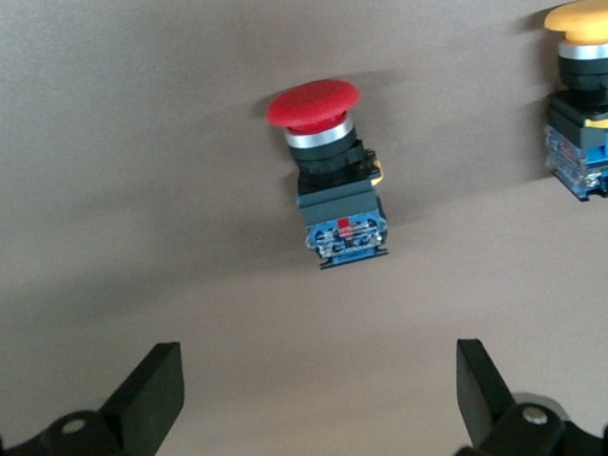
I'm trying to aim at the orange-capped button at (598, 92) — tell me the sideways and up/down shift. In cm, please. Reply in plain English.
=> Move the gripper 10.9cm to the right and 9.1cm up.
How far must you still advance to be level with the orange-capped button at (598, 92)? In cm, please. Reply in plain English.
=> About 2.8cm, forward only.
